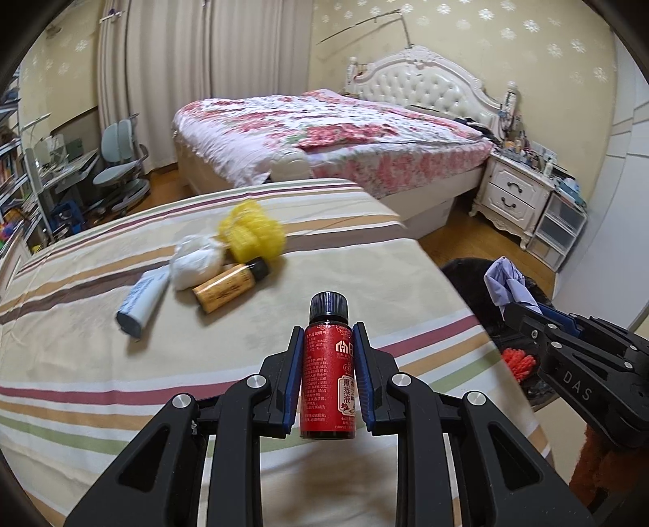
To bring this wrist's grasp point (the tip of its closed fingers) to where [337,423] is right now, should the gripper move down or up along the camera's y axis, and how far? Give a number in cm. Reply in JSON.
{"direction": "down", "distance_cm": 2.4}

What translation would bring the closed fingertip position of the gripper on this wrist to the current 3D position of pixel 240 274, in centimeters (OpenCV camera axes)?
(-7.2, -3.3, 6.8)

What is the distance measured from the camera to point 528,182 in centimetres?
119.2

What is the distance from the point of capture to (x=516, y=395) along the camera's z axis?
14.4 cm

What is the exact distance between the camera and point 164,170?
2.120 metres

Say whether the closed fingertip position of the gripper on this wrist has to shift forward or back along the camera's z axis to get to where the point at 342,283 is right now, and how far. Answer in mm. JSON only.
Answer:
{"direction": "forward", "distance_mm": 95}

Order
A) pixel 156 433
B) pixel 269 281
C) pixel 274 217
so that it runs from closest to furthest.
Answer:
pixel 156 433 < pixel 269 281 < pixel 274 217

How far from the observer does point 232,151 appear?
58.2cm

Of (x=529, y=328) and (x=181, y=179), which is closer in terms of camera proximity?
(x=529, y=328)

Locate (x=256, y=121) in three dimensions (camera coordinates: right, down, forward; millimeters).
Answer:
(-275, -577, 799)

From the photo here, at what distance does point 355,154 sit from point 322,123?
9.56 inches

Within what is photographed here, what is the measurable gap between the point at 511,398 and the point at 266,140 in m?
0.716

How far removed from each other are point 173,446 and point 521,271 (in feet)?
5.770

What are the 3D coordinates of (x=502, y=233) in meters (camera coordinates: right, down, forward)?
(1.342, -0.303, 1.559)

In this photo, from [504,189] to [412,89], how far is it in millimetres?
1317

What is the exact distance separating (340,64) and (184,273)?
3355 mm

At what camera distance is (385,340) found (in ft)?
0.604

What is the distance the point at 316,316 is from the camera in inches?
4.50

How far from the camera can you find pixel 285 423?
2.54 inches

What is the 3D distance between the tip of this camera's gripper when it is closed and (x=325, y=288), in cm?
9.3

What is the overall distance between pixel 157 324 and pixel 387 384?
0.639 ft

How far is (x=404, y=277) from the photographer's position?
0.781ft

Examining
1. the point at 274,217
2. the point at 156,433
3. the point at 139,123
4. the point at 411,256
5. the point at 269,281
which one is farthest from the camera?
the point at 139,123

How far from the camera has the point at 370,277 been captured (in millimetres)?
234

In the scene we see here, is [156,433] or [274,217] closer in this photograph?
[156,433]

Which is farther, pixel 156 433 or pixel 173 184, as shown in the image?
pixel 173 184

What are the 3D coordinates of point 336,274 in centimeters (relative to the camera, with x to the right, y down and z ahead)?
(0.8, 0.2, 23.5)
